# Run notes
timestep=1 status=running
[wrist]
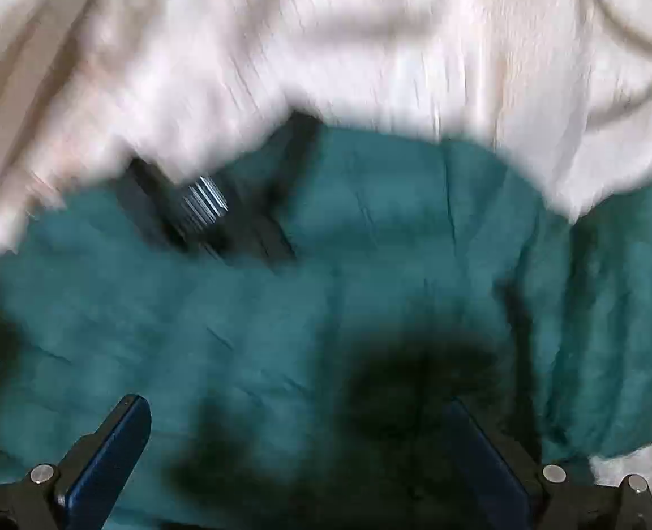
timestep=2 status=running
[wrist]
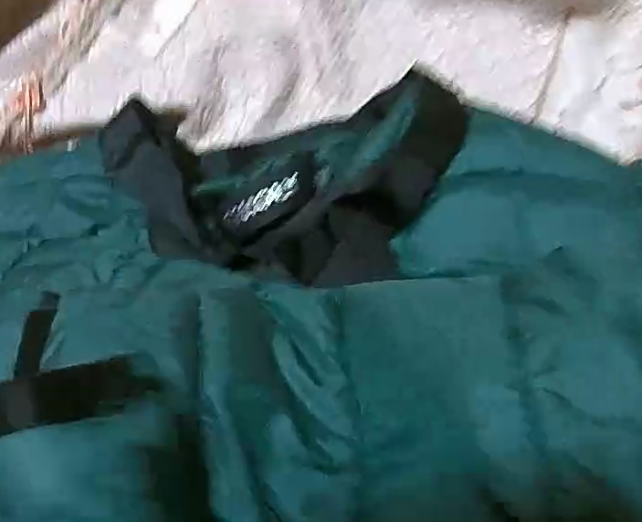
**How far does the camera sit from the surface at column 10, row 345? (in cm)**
18.3

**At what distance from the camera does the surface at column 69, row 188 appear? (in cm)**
25.7

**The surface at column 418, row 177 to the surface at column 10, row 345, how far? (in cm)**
17.3

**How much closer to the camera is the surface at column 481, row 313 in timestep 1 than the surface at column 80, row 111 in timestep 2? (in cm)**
10.7

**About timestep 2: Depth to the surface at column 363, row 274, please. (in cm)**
21.5

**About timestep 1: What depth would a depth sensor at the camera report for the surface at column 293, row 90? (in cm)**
24.8

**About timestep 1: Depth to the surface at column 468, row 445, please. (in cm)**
8.7

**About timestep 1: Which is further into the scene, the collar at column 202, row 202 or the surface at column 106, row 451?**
collar at column 202, row 202

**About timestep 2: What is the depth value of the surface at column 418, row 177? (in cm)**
23.2

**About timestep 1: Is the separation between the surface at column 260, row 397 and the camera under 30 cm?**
Yes.

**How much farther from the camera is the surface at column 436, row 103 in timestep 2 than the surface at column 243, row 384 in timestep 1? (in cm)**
7.6

